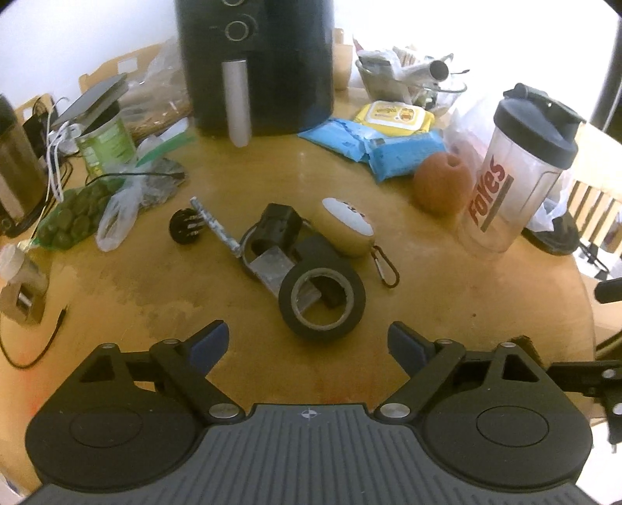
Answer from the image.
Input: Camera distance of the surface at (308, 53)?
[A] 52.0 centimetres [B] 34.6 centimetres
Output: B
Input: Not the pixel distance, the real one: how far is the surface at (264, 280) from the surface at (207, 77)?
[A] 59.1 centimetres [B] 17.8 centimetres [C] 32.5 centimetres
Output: C
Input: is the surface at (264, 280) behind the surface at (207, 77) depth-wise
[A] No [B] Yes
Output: A
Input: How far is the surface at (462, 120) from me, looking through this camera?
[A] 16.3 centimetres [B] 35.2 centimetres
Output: B
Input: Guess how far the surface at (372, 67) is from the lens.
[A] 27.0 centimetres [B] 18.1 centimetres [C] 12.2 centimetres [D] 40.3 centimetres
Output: D
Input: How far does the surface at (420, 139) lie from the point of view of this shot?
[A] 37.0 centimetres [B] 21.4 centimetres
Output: A
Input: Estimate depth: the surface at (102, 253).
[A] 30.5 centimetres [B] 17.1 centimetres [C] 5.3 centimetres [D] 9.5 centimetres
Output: A
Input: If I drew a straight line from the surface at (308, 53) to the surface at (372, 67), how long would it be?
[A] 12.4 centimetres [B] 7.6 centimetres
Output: A
